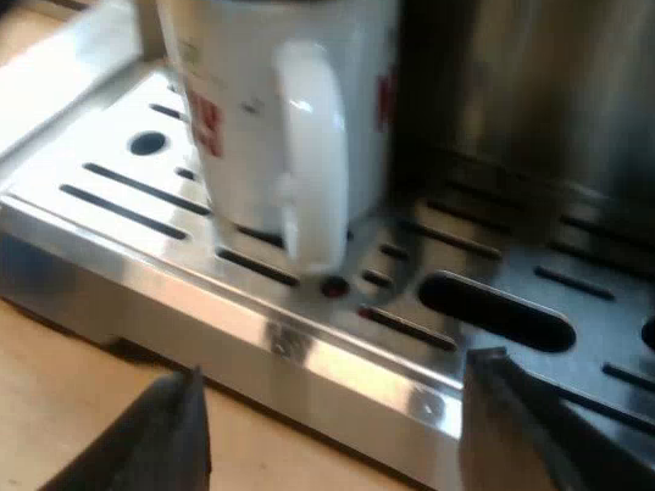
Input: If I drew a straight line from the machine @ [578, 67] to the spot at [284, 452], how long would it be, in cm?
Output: roughly 18.2 centimeters
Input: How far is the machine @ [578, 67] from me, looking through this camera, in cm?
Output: roughly 27.4 centimeters
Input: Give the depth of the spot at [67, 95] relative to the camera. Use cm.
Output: roughly 37.2 centimeters
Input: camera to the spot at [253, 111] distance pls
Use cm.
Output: roughly 24.9 centimeters
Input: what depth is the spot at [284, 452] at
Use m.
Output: roughly 0.290 meters
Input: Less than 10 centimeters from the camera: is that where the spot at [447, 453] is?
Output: nope
